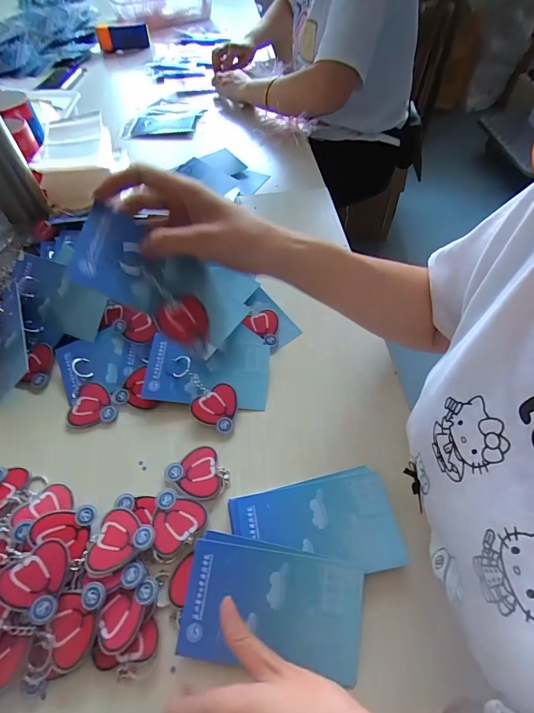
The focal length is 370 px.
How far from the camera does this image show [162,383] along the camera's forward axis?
1.354 feet

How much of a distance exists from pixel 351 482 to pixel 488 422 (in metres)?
0.15

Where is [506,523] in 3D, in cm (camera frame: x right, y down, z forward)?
(13.8, 9.7, 21.5)

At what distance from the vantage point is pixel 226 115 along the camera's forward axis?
104.3 cm

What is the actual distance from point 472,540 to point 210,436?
246mm

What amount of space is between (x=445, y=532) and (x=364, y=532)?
7.6cm

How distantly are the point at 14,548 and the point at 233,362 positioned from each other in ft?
0.85

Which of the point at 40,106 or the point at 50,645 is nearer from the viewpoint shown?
the point at 50,645

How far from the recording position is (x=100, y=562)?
0.31 meters

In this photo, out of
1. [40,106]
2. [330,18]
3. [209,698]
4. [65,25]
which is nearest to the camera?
[209,698]

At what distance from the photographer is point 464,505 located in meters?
0.24

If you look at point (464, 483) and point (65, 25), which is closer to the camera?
point (464, 483)

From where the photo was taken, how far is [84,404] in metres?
0.41

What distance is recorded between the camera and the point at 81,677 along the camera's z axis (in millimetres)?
282

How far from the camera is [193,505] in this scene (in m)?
0.35

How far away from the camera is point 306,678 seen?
8.76 inches

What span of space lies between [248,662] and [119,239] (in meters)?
0.31

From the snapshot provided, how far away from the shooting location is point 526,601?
0.20 metres

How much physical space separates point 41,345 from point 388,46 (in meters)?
0.95

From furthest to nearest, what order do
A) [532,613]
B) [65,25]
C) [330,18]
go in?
[65,25]
[330,18]
[532,613]

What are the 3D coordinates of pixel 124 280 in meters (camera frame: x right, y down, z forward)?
(-0.107, -0.057, 0.280)

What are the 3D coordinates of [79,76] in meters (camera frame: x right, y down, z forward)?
(-0.650, -0.971, 1.287)

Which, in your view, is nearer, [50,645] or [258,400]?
[50,645]
